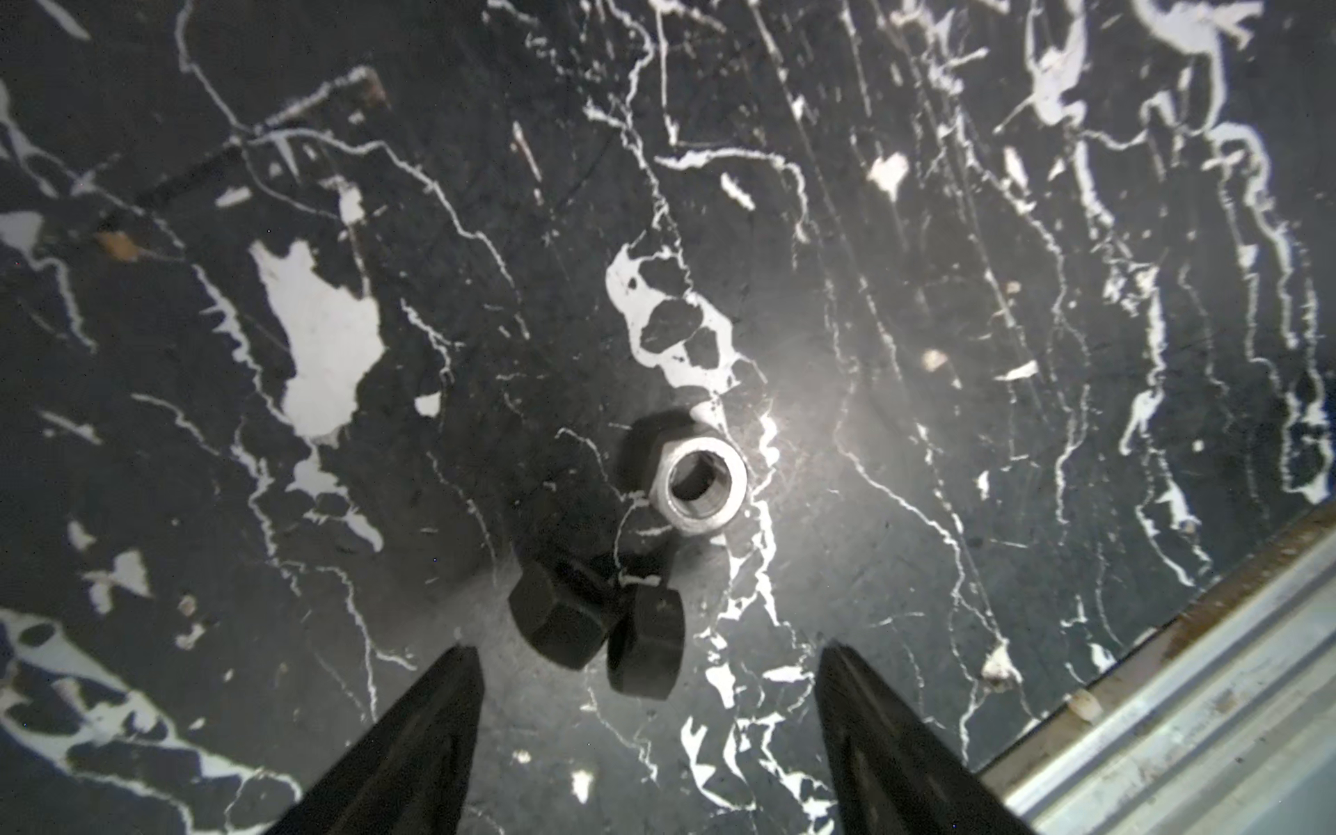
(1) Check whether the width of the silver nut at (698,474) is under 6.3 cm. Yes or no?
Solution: yes
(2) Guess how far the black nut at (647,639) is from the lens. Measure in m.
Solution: Depth: 0.105 m.
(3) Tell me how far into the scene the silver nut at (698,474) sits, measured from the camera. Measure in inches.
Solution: The camera is 5.0 in from the silver nut at (698,474).
